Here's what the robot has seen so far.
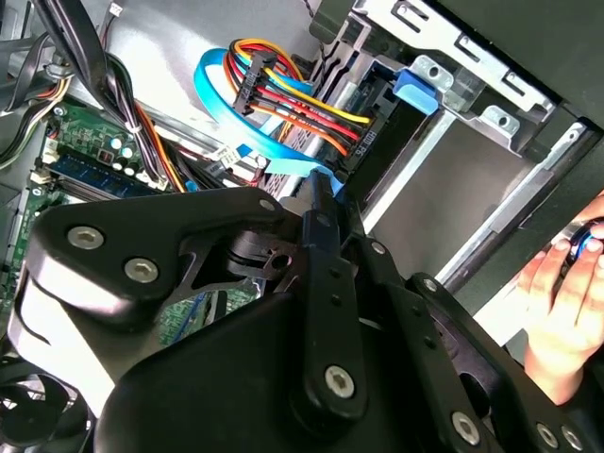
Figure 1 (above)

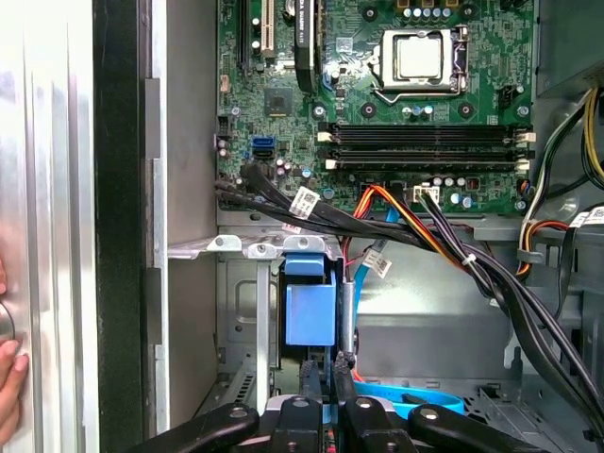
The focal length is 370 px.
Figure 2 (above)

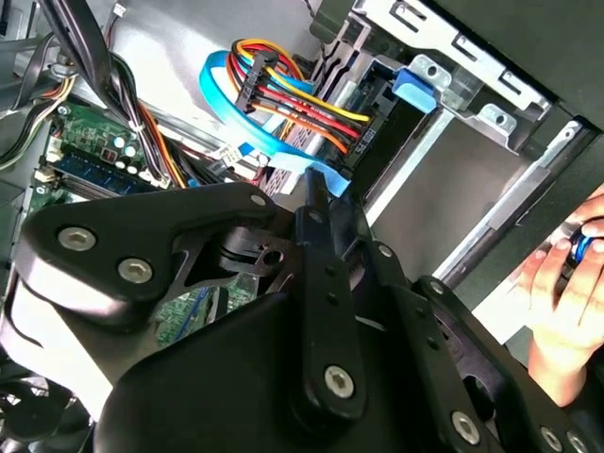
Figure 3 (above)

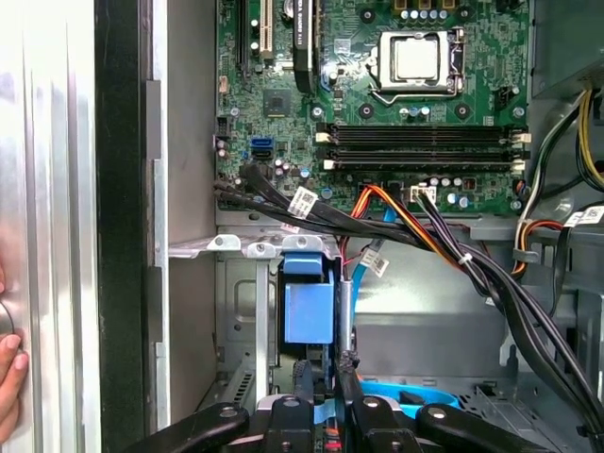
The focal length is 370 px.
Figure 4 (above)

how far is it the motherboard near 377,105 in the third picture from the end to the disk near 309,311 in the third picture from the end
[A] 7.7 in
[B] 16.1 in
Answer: A
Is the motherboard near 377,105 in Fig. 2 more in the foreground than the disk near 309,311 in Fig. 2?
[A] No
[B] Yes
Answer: A
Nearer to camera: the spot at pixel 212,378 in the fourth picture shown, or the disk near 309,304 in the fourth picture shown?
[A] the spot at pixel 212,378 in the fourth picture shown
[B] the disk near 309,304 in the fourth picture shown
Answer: B
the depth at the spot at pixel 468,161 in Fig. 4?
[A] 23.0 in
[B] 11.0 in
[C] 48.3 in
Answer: B
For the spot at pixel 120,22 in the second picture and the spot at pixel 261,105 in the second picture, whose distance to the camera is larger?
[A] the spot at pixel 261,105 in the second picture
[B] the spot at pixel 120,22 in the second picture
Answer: A
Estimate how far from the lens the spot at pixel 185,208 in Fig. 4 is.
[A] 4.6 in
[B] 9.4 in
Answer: B
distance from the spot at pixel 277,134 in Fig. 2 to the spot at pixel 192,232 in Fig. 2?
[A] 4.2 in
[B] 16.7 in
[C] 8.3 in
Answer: A
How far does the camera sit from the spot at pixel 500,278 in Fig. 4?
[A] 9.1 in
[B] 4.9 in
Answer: A
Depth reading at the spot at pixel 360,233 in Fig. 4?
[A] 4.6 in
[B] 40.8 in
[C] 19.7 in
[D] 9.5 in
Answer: D
